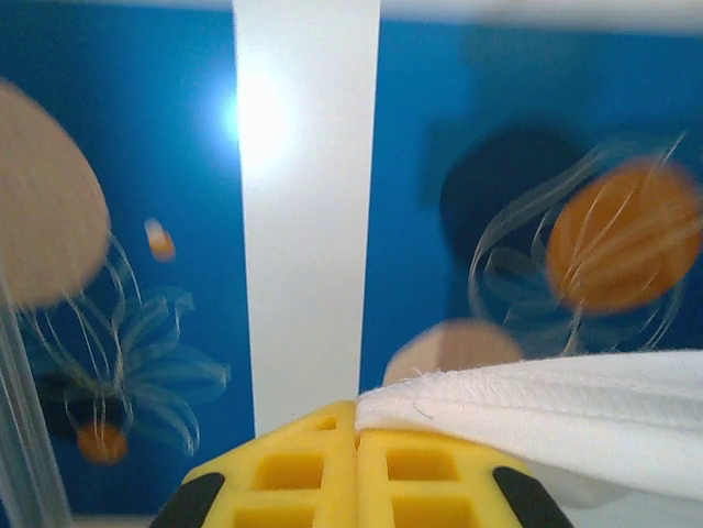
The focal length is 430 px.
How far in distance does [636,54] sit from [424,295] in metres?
0.291

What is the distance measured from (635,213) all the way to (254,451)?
477 millimetres

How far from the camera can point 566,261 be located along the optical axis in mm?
449

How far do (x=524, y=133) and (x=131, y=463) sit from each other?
591 mm

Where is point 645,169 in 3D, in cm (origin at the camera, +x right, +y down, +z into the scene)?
(28.5, -9.1, 41.5)

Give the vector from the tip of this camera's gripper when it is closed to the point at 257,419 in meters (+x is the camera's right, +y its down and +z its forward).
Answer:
(-0.115, 0.152, 0.422)

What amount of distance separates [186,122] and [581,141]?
36.8 cm

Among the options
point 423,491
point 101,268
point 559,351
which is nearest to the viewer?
point 423,491

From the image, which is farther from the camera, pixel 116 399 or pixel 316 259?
pixel 116 399

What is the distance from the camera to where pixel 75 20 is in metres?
0.358

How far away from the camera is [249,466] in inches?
2.59

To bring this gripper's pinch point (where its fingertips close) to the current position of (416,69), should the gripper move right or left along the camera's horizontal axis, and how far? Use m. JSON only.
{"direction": "right", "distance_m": 0.055}

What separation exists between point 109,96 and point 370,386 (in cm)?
39.4

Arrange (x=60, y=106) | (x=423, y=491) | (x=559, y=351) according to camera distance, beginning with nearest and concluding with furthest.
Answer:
(x=423, y=491) → (x=60, y=106) → (x=559, y=351)

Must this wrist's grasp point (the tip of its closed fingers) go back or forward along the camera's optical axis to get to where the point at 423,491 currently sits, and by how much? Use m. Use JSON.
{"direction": "back", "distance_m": 0.034}

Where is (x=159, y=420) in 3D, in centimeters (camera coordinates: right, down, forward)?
(-23.0, 18.8, 51.3)

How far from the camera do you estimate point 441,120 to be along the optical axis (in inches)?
15.56

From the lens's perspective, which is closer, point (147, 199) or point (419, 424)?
point (419, 424)

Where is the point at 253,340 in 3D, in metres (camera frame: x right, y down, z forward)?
(-0.109, 0.085, 0.475)

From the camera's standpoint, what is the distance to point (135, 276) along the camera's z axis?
44.4 cm

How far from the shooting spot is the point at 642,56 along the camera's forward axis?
1.243 feet

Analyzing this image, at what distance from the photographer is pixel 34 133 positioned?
390mm

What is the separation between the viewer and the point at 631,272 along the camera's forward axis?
1.493 ft

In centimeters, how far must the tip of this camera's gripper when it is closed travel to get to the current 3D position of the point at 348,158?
33.9

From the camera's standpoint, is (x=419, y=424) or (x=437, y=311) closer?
(x=419, y=424)

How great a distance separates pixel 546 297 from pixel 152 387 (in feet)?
1.490

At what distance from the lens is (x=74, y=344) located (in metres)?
0.472
